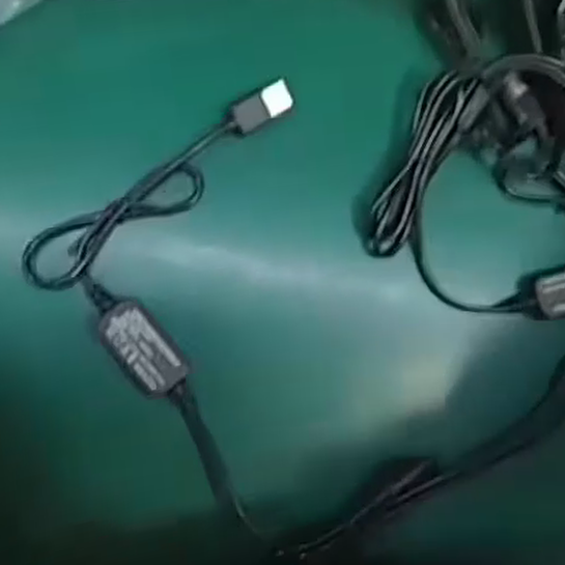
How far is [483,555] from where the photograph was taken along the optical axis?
0.343 metres

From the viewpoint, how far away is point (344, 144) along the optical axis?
1.295 feet

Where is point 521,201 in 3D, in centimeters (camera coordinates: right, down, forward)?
(11.4, -3.8, 37.1)

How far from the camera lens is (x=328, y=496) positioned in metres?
0.344

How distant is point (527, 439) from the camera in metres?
0.361

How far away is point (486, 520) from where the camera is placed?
34.9cm

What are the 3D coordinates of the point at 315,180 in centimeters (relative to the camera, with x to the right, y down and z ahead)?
(1.7, -5.1, 39.4)

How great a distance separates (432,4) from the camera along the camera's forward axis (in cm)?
35.0

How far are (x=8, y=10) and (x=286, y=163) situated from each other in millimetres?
146

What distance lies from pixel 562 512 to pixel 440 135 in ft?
0.607

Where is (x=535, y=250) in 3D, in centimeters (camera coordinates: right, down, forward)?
(12.2, -1.5, 37.4)

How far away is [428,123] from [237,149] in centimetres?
10.0

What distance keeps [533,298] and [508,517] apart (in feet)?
0.333

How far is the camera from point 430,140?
0.341 metres

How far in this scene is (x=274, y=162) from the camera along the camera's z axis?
394mm

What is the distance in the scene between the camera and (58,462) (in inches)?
13.84

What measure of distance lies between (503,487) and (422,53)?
0.684ft

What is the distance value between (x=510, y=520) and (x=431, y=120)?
0.607 ft
